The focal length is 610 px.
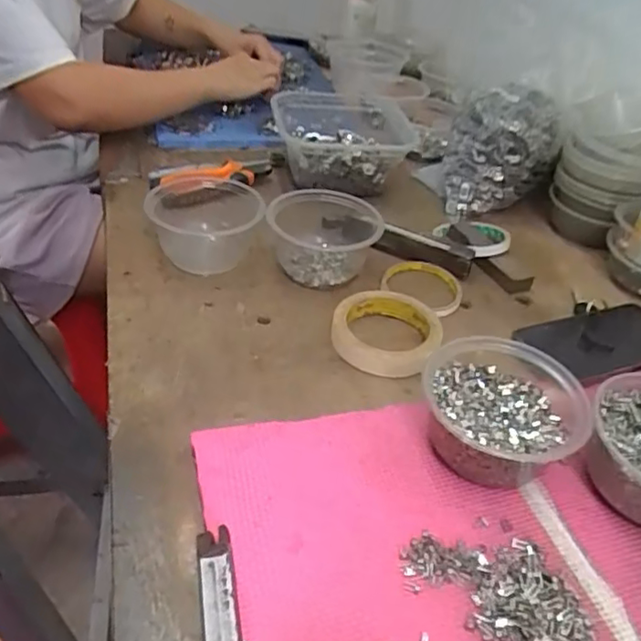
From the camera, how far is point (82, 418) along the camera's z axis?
2.975ft

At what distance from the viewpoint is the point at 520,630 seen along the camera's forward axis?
0.355m

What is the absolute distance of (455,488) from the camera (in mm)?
434

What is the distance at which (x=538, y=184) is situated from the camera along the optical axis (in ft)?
2.488

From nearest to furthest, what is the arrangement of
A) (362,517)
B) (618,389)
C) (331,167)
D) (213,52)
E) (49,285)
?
(362,517), (618,389), (331,167), (49,285), (213,52)

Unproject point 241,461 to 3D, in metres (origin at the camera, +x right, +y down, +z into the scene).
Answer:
(-0.055, 0.099, 0.431)

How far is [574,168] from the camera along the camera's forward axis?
69.2 centimetres

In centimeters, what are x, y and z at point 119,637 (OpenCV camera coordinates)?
(-11.3, 17.8, 34.5)

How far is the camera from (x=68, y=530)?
115.0 centimetres

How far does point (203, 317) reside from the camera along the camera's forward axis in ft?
1.848

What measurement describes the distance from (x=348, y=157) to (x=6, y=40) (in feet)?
1.390

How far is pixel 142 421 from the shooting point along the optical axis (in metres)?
0.467

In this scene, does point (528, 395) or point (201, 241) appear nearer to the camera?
point (528, 395)

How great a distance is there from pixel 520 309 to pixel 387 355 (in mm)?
187

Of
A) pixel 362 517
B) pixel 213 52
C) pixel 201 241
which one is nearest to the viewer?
pixel 362 517

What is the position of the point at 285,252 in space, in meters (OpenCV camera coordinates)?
(-0.036, -0.070, 0.633)

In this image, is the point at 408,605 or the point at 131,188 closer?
the point at 408,605

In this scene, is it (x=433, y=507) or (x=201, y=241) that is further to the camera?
(x=201, y=241)

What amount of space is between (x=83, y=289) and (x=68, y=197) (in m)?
0.159

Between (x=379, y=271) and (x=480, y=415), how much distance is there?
225 mm

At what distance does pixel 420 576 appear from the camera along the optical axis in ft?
1.244

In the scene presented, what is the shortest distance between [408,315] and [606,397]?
0.201m

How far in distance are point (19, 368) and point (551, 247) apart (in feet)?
2.258
